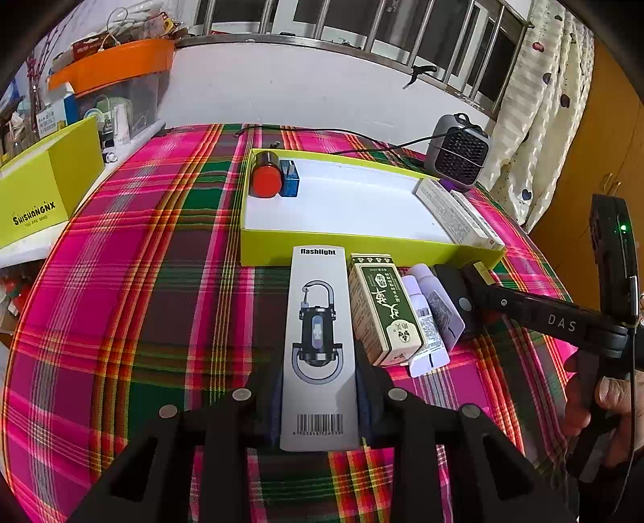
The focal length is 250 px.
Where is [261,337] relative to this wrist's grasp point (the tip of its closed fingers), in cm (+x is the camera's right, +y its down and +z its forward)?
(-3.5, -0.1, 1.6)

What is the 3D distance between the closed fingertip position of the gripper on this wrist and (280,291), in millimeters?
56

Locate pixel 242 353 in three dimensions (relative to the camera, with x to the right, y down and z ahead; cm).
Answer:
(-4.6, 4.2, 13.7)

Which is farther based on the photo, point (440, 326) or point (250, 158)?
point (250, 158)

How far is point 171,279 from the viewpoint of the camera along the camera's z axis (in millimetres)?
157

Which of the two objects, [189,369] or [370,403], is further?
[189,369]

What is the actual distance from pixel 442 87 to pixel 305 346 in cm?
86.2

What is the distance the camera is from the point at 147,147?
0.997 ft

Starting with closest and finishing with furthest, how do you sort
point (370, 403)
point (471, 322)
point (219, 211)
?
point (370, 403), point (471, 322), point (219, 211)

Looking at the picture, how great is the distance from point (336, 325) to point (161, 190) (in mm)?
248

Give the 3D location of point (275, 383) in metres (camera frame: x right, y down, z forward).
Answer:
(-0.016, 0.038, 0.085)

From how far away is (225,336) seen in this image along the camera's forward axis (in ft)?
0.462

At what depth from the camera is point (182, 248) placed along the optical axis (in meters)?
0.177

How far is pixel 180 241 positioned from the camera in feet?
0.596

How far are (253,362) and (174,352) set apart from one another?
50mm

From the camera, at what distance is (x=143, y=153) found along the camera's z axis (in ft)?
0.940

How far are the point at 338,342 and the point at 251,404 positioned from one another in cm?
4.6

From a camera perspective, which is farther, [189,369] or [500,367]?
[500,367]

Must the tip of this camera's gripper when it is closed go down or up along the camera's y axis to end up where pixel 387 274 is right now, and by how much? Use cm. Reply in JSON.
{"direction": "up", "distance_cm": 3.9}

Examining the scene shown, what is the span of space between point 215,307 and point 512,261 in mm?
381

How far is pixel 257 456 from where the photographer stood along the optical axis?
0.102 meters

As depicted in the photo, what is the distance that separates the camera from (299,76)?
0.467 m

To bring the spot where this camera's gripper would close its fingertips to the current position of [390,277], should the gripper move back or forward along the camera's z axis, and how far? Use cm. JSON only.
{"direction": "forward", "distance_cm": 2.3}

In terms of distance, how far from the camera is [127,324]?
0.417ft

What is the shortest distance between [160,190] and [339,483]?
0.306 metres

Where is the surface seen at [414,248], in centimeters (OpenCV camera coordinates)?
(7.9, -2.7, 19.1)

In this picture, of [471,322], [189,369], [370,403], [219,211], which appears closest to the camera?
[370,403]
